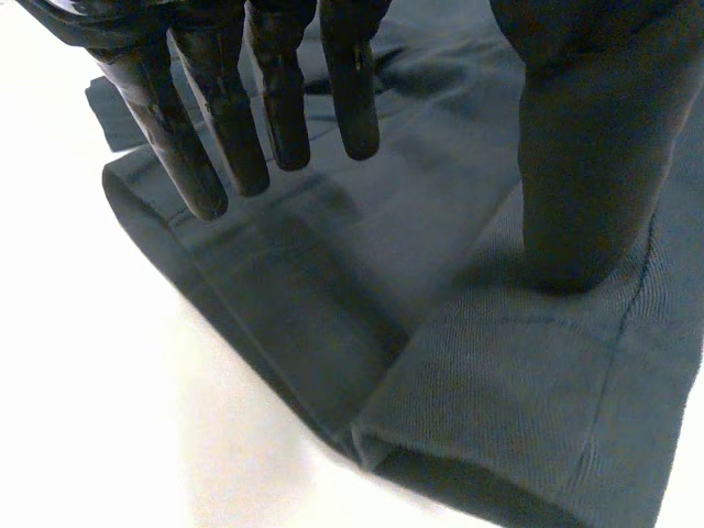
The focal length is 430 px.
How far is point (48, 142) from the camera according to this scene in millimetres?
272

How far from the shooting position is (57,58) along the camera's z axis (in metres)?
0.357

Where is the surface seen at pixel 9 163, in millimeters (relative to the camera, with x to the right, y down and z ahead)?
(-207, -63, 258)

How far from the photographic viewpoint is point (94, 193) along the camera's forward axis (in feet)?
0.787

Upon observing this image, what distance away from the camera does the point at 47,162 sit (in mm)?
259

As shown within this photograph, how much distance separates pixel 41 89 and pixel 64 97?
0.025 meters

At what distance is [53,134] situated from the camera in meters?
0.277

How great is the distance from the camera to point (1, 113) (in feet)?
0.972

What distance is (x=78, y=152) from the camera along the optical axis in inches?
10.40

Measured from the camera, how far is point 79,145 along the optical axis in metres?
0.268

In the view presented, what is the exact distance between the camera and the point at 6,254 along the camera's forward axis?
0.698 feet

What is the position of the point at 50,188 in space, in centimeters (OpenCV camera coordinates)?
(-17.2, -4.5, 24.3)

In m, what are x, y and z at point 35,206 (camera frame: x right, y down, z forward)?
(-0.174, -0.034, 0.234)
